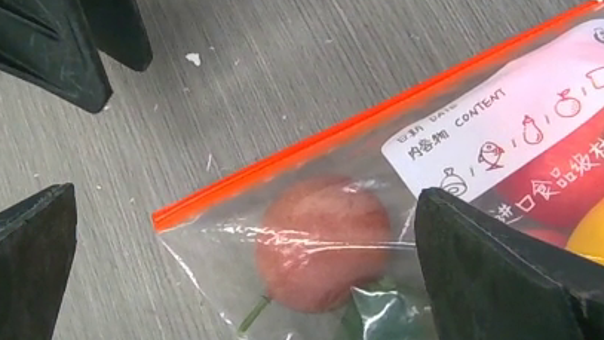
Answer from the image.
1. Treated as a south-up map, would the red-orange zip strip at 178,213 lie to the north of the white label at 472,144?
Yes
2. An arrow drawn on the photo from the white label at 472,144 to the red-orange zip strip at 178,213 points which way horizontally, left or right?
Left
3. Which side edge of the image, right or left, would the red-orange zip strip at 178,213 reach if pushed sideways along the longest route out?
Right
4. Would turning the camera right swing it away from or toward the bag at 583,104?
Toward
5. If we cropped this photo down to only its right half, would the white label at 472,144 still be in it?
Yes
